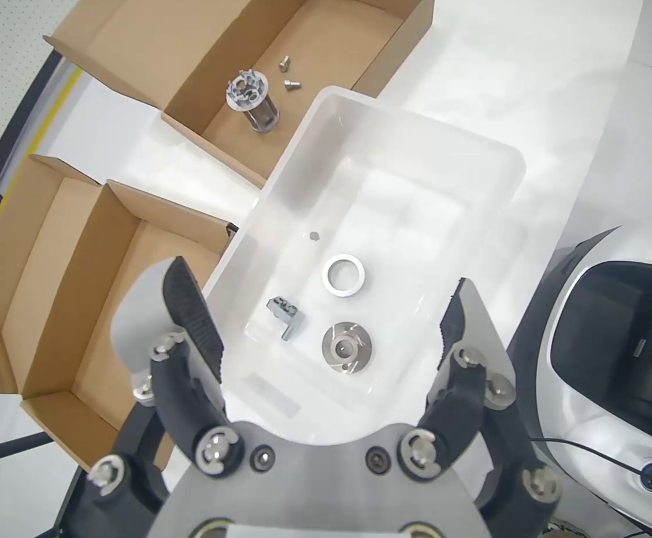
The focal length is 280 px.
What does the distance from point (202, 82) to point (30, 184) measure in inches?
13.37

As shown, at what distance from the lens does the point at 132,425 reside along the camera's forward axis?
0.08 m

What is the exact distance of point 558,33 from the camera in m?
0.32

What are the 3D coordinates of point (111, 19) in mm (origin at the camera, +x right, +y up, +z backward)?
(-317, 370, -357)

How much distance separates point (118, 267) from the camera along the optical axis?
40.2 centimetres

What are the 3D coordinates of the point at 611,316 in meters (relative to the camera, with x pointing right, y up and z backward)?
(0.575, -0.096, -0.545)

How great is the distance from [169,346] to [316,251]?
0.27 meters

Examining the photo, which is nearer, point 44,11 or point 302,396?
point 302,396

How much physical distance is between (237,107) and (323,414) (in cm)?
38.2

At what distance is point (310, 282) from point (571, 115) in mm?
357

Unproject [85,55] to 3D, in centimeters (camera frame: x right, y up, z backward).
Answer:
(-34.6, 30.9, -34.8)

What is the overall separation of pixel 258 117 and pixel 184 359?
0.36 metres

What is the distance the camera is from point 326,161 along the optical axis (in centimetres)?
33.7

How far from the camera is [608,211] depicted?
76.3cm

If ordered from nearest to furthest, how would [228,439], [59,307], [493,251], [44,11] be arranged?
[228,439], [493,251], [59,307], [44,11]

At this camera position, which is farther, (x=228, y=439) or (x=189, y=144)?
(x=189, y=144)

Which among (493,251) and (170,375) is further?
(493,251)

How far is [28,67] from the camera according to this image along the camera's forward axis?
1.21 meters

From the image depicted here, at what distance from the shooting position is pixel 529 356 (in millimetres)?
584

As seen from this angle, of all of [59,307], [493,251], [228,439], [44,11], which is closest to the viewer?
[228,439]

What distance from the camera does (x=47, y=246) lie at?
387 mm

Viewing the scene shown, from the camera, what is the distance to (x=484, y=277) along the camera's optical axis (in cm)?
30.0

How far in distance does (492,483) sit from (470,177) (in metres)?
0.29
